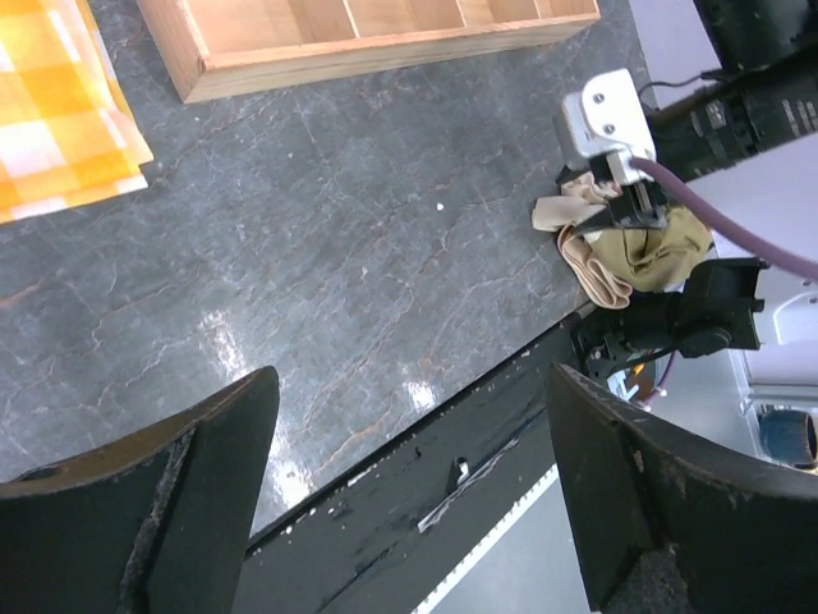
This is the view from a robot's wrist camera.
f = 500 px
**After going 10 centimetres forward, am I still short of the wooden divided box seen at (257, 51)?
A. Yes B. No**
A. Yes

**left or right for the wooden divided box seen at (257, 51)
A. left B. right**
A. left

